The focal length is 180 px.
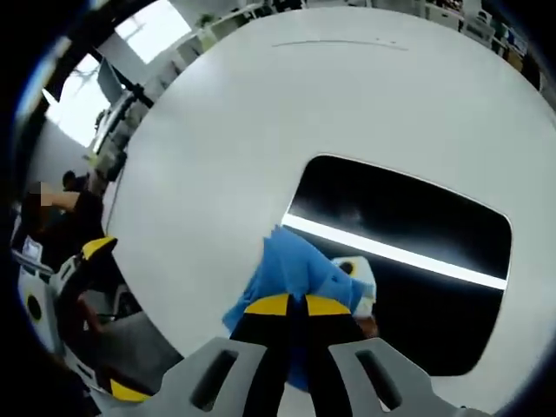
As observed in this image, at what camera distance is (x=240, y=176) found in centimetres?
18.5

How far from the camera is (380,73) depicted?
0.588ft

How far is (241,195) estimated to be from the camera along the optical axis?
0.177 metres

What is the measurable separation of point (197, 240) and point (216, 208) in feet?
0.135

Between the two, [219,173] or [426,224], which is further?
[219,173]

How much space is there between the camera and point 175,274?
0.578 feet

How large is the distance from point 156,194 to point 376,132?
1.010 ft

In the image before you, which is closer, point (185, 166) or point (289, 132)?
point (289, 132)

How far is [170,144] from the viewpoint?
265 millimetres

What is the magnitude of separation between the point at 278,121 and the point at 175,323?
0.886 ft

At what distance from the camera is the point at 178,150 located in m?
0.247

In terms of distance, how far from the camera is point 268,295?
0.115 m

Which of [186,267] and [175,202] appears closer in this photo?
[186,267]

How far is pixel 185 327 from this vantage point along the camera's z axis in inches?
6.00

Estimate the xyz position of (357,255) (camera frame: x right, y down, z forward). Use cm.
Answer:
(5.0, 3.2, 12.5)

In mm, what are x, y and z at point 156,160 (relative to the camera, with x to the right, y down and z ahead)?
(-245, -98, 267)

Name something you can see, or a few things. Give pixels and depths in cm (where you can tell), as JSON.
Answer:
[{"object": "blue cloth", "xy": [291, 265], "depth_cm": 11.6}, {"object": "mirror", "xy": [417, 217]}]

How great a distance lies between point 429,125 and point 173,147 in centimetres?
37.2
